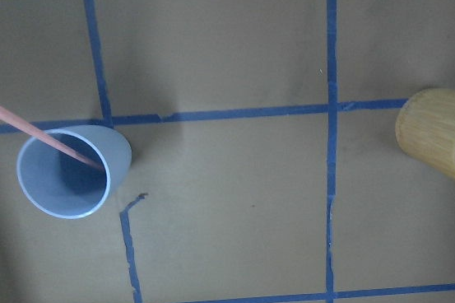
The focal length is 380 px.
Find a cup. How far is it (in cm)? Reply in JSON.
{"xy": [66, 174], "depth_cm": 38.4}
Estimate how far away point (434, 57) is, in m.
0.409
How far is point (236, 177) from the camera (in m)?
0.442
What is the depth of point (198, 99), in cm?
41.3
